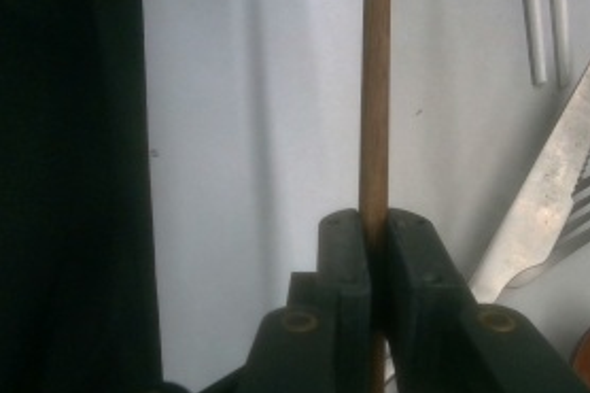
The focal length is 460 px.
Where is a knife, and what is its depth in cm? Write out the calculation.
Pixel: (527, 236)
Edge pixels: (538, 158), (577, 180)
Size in the image = sqrt((577 - 538)**2 + (180 - 158)**2) = 45 px
Physical size ~ 1.6 cm
Distance from the camera = focal length * physical size / size in the image = 460 * 1.6 / 45 = 16.4 cm
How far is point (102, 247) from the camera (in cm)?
17.1
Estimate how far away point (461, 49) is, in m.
0.189
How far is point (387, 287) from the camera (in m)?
0.086
